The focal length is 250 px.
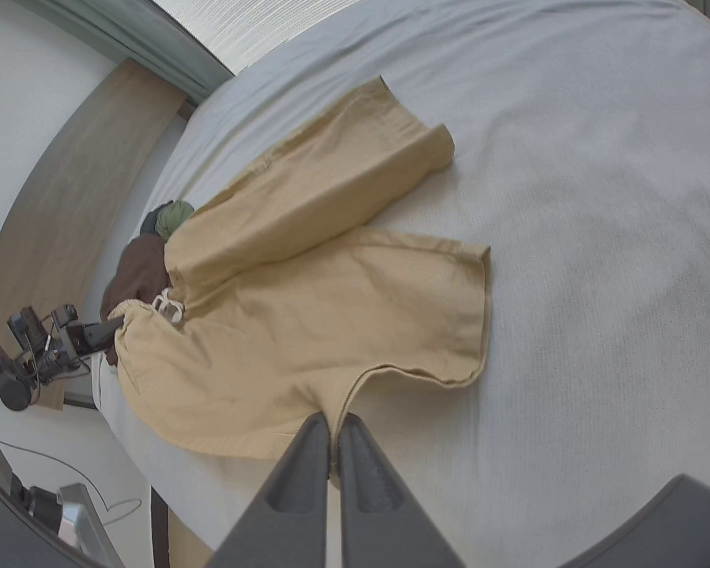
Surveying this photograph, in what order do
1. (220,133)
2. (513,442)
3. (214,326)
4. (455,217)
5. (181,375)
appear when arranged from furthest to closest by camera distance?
(220,133) → (214,326) → (181,375) → (455,217) → (513,442)

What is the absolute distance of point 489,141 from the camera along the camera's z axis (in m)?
0.204

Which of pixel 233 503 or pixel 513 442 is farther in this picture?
pixel 233 503

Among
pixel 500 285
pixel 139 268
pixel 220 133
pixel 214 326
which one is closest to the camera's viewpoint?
pixel 500 285

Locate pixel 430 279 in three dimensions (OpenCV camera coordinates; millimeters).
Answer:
(58, -3, 191)

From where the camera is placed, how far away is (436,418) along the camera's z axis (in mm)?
160

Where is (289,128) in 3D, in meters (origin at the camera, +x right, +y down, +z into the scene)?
(-0.111, -0.273, 0.389)

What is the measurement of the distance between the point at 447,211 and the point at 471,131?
0.097m

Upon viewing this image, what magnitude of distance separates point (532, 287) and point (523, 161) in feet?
0.363

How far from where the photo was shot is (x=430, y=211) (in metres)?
0.213

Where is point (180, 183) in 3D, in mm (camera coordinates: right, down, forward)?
(-504, -294, 603)

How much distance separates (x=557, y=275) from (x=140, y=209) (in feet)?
4.171

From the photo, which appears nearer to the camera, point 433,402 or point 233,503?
point 433,402

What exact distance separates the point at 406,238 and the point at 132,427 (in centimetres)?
60.5

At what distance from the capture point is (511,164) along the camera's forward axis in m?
0.187

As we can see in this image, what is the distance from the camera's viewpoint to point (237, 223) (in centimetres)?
31.2

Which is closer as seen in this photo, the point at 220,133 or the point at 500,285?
the point at 500,285

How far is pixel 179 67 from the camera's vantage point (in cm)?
77.8

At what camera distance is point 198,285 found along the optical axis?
303mm

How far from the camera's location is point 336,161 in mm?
279

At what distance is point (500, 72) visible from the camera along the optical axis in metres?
0.222

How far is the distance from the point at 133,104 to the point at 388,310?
1.407 m
